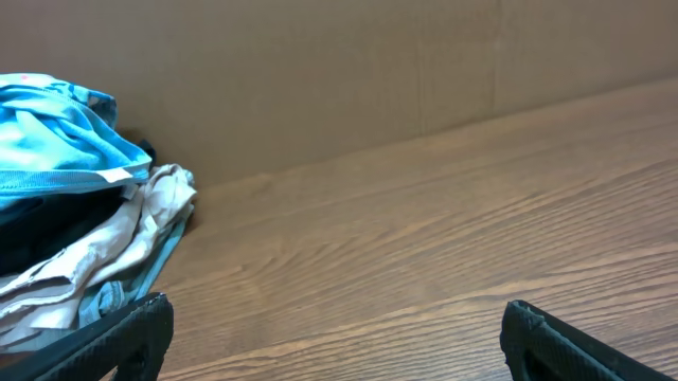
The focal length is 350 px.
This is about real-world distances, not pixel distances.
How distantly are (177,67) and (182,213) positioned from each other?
0.708 feet

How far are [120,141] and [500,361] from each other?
0.448m

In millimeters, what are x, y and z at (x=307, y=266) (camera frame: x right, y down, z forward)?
(-35, 82, 379)

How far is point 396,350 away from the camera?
0.270m

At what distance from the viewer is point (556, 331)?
74 millimetres

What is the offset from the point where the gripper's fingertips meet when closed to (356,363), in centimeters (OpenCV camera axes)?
(1.4, 10.1, 17.2)

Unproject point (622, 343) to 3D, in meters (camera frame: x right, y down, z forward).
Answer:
(0.201, 0.108, 0.243)

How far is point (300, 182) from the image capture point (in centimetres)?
56.1

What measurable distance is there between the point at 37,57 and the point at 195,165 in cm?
24.8

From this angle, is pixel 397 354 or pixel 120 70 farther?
pixel 120 70

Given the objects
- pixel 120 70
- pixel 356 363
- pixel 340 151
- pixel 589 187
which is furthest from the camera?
pixel 340 151

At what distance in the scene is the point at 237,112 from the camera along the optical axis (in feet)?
1.820

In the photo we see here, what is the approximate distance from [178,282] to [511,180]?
43.2 cm

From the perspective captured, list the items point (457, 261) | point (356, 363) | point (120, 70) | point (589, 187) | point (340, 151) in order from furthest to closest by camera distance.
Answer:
1. point (340, 151)
2. point (120, 70)
3. point (589, 187)
4. point (457, 261)
5. point (356, 363)

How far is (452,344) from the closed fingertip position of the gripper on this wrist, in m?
0.210

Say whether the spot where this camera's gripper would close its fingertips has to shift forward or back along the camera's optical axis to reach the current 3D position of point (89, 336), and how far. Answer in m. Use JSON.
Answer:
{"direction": "back", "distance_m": 0.028}

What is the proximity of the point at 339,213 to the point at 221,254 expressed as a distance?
0.157m

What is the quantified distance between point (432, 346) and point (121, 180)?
0.352m

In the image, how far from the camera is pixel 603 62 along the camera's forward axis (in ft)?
2.078

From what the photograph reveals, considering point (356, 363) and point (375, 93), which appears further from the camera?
point (375, 93)

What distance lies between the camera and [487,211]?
40.3 cm

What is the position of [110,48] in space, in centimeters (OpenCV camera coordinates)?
(-32.0, -20.1, 47.5)

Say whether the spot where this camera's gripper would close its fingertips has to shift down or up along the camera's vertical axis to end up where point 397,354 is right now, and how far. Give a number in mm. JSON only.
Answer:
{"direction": "down", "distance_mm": 93}

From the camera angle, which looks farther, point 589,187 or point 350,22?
point 350,22

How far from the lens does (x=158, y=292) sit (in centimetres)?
39.8

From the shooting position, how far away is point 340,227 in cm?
43.1

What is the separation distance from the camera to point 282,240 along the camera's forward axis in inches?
16.91
